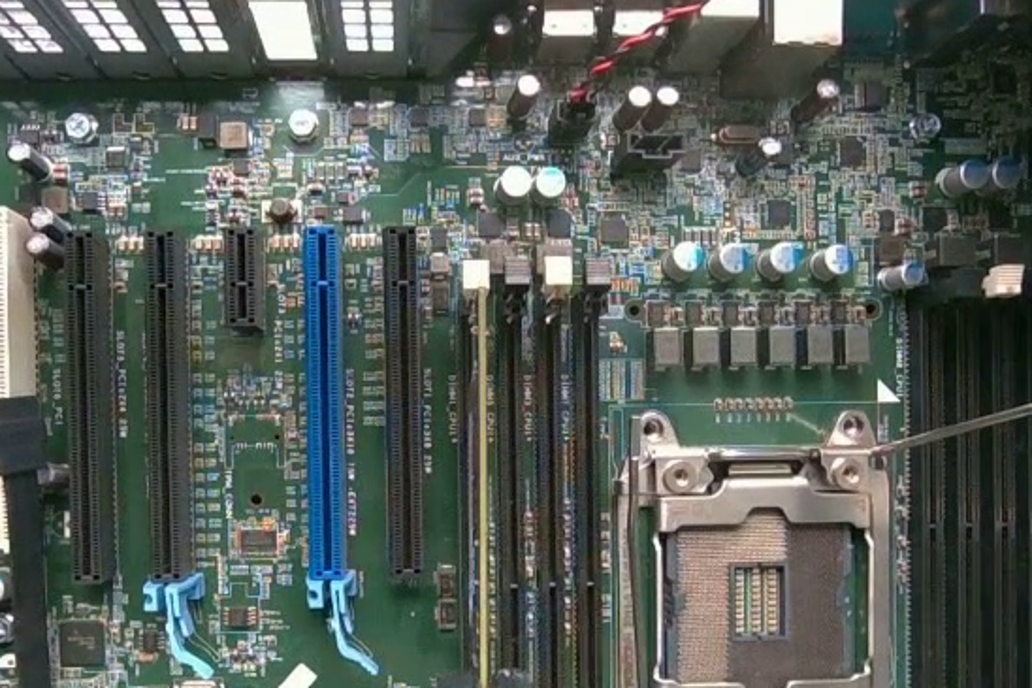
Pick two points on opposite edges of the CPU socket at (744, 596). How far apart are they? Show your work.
True size ~ 7.6 cm
Edges: (621, 598), (890, 594)
Apparent size = sqrt((890 - 621)**2 + (598 - 594)**2) = 269 px
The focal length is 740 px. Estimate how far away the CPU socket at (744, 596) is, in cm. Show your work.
Distance = focal length * true size / apparent size = 740 * 7.6 / 269 = 20.9 cm
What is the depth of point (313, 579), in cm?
19.0
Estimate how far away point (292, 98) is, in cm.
19.9
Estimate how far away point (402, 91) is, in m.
0.200
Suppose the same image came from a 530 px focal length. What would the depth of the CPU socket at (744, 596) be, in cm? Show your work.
Distance = focal length * true size / apparent size = 530 * 7.6 / 269 = 15.0 cm
